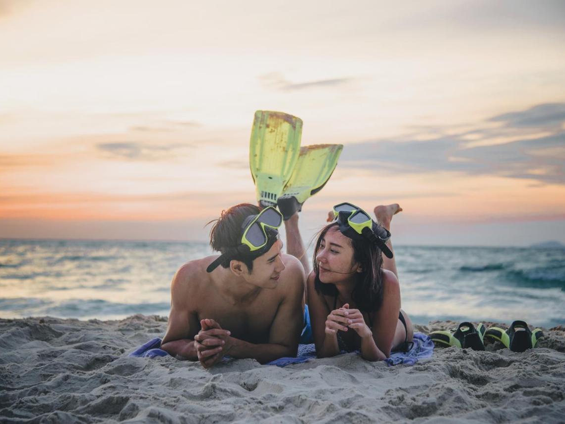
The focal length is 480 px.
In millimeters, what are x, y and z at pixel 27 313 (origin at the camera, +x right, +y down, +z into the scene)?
(-4663, 1852, 8864)

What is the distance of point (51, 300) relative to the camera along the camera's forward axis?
1058 cm

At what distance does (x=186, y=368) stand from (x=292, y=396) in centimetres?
114

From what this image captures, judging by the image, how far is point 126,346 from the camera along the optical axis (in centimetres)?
496

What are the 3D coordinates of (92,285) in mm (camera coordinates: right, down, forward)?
(-5593, 2169, 14254)

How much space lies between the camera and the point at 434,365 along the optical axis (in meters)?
3.84

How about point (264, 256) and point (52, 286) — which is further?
point (52, 286)

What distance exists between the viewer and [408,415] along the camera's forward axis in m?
2.89

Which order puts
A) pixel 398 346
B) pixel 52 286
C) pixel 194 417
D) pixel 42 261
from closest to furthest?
pixel 194 417
pixel 398 346
pixel 52 286
pixel 42 261

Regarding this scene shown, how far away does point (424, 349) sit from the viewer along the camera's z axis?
4642mm

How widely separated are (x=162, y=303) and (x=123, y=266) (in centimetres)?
1236

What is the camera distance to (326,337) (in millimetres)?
4137

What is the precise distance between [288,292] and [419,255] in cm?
2829

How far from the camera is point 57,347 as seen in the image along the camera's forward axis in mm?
4663

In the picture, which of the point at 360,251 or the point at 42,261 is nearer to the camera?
the point at 360,251

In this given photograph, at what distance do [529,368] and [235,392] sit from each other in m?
2.30

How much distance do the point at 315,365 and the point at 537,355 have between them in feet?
6.63

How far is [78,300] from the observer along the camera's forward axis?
10.7 metres

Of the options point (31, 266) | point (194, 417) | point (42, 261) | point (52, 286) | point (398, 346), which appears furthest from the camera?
point (42, 261)

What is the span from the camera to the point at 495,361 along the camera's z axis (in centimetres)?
405

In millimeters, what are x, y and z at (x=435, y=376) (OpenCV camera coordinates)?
(1147, 1227, 3563)

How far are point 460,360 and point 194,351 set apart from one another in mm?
2271

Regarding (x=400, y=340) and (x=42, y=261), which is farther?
(x=42, y=261)
